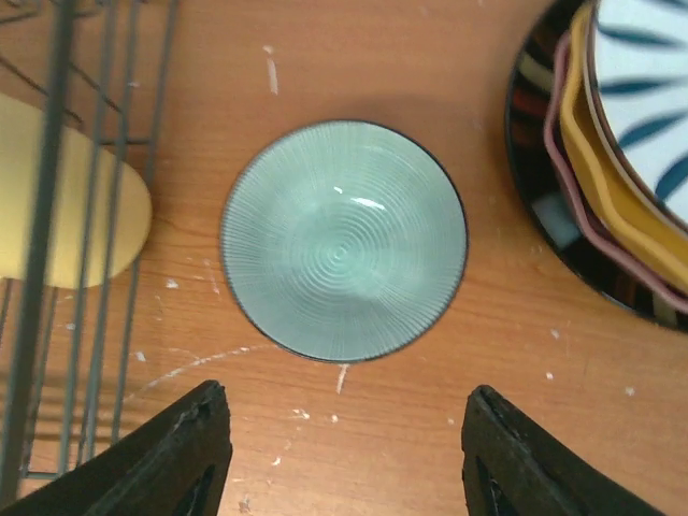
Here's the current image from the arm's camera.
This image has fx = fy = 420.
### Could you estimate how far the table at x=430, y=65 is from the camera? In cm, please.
Its depth is about 26.1 cm.

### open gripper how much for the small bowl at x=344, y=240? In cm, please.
Maybe 11.0 cm.

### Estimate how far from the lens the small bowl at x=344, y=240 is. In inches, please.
9.3 in.

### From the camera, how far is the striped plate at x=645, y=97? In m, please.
Looks like 0.186 m.

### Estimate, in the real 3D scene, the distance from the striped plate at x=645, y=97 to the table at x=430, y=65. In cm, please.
Looks like 12.0 cm.

